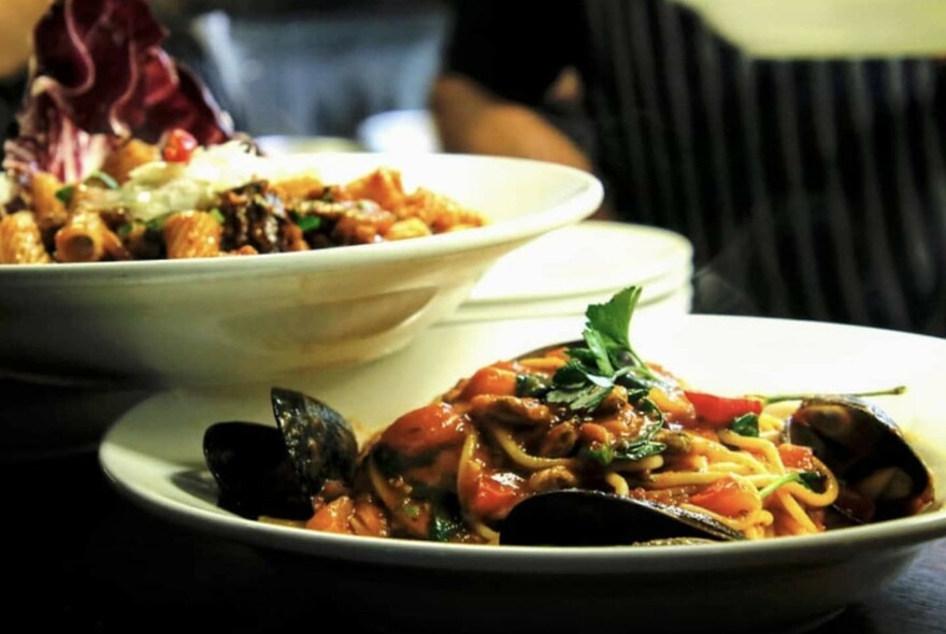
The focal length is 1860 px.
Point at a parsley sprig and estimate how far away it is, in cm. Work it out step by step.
Position in the image: (602, 357)
Endpoints: (574, 411), (640, 287)
Size in pixels = √((640 - 574)² + (411 - 287)²) = 140 px
True size ≈ 4.1 cm
Depth = focal length · true size / size in pixels = 1860 · 4.1 / 140 = 54.5 cm
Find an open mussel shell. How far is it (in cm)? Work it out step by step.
Position in the image: (605, 521)
Endpoints: (504, 519), (743, 536)
Size in pixels = √((743 - 504)² + (536 - 519)²) = 240 px
True size ≈ 6.1 cm
Depth = focal length · true size / size in pixels = 1860 · 6.1 / 240 = 47.3 cm
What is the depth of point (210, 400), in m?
0.60
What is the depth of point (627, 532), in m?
0.47
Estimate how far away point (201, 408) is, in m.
0.59
